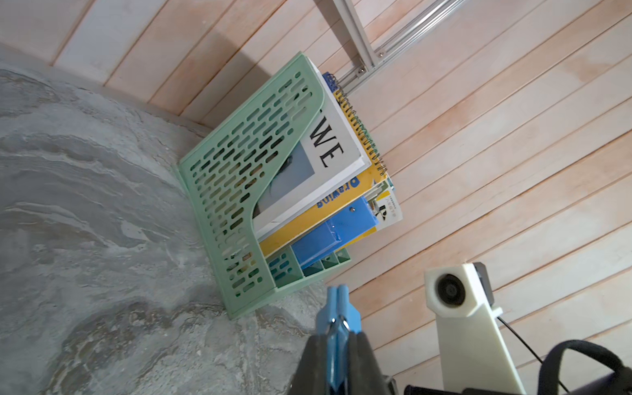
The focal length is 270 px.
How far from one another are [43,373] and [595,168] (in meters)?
0.836

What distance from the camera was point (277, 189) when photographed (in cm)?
39.4

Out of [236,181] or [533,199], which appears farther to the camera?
[533,199]

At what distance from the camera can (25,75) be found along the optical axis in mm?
347

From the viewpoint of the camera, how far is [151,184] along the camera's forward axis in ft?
1.351

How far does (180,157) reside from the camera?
0.488 m

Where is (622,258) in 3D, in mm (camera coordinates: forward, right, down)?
(477, 582, 109)

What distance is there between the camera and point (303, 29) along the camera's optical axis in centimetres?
55.1

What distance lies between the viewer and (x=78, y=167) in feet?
1.126

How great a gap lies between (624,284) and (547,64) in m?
0.432

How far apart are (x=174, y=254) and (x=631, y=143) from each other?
820mm

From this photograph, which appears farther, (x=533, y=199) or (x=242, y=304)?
(x=533, y=199)

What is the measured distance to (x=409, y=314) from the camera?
2.084ft

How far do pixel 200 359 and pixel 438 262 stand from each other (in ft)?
1.637

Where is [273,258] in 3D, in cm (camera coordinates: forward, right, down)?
(47.0, -7.0, 9.5)

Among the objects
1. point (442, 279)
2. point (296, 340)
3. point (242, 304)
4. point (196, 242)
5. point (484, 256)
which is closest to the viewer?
point (442, 279)

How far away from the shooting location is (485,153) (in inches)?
22.95

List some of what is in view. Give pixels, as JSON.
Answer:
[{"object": "clip", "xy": [338, 305]}]
